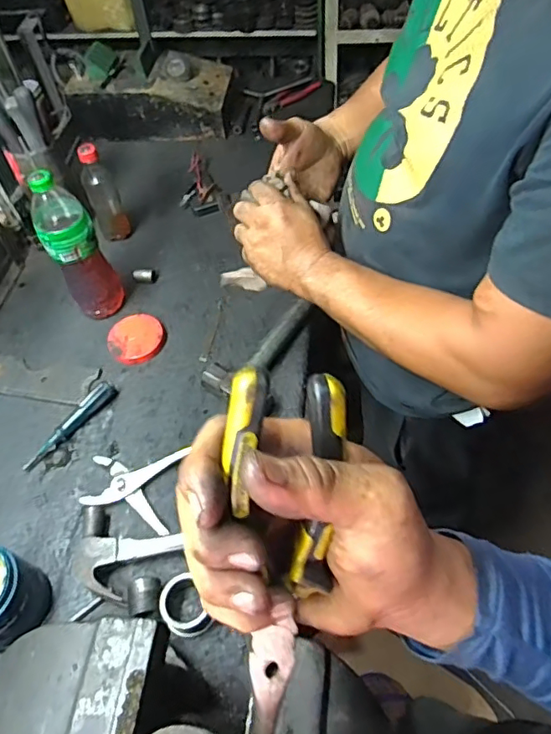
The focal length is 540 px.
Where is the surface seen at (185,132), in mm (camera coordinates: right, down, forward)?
(-207, -539, 1216)

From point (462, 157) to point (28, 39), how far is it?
44.65 inches

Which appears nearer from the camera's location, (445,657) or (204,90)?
(445,657)

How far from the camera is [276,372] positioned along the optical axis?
0.868 m

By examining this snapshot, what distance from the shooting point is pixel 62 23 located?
2.074 m

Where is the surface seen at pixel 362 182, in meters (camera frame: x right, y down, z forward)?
(0.103, -0.219, 0.628)

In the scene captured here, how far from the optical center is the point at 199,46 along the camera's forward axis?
2.044 m

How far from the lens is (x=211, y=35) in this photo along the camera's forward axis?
2.014 m

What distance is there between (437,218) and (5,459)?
0.684m

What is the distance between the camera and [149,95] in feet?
3.812

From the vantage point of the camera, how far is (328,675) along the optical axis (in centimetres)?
38.3

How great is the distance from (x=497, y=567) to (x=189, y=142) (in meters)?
1.174

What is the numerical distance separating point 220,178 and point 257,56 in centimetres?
134.0

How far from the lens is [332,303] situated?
613mm

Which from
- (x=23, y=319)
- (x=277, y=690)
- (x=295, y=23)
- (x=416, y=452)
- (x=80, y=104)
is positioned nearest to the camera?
(x=277, y=690)

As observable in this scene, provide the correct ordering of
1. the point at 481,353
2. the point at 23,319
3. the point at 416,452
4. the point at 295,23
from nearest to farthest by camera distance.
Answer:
the point at 481,353
the point at 416,452
the point at 23,319
the point at 295,23

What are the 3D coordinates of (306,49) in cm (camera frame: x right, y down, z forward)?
(12.4, -125.9, 207.8)

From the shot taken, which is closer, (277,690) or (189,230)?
(277,690)

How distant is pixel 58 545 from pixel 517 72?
73.8 centimetres

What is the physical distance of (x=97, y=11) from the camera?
1999 mm

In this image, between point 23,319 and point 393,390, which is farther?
point 23,319

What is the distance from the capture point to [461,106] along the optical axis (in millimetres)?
457

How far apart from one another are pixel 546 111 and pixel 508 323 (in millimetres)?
167
